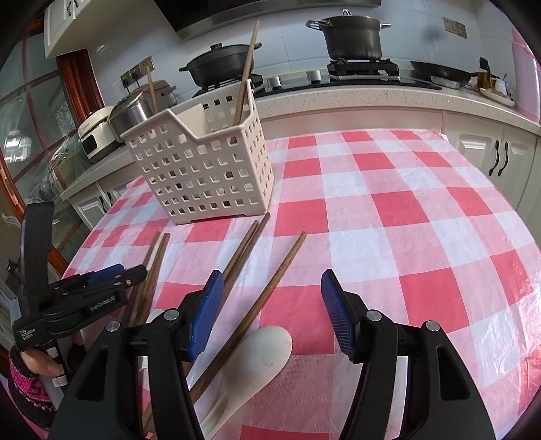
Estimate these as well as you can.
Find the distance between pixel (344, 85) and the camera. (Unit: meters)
0.38 meters

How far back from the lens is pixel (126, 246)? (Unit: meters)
0.27 meters

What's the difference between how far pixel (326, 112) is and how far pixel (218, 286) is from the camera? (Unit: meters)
0.27 meters

